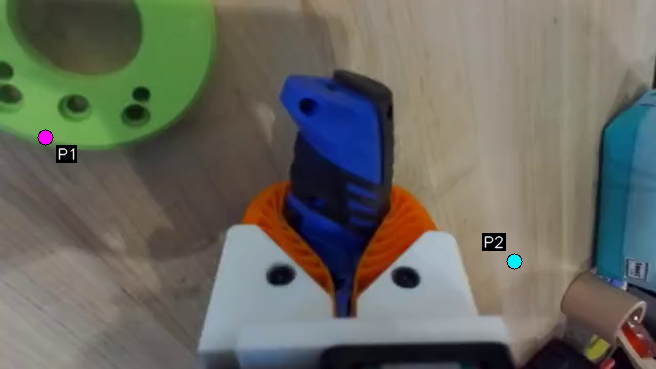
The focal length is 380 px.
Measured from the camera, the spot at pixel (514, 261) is 35 centimeters away.
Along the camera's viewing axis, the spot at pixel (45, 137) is 13 centimeters out.
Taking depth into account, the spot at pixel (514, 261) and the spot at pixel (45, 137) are 36 centimeters apart.
